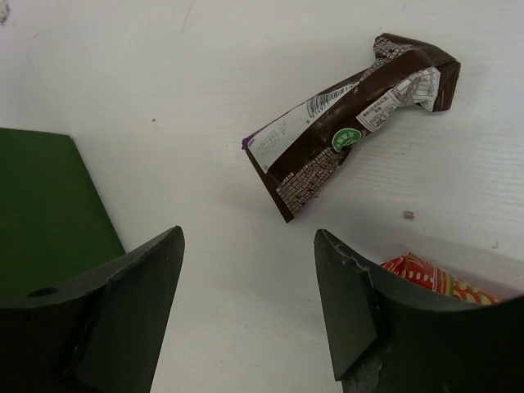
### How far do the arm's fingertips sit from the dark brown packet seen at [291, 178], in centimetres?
5.9

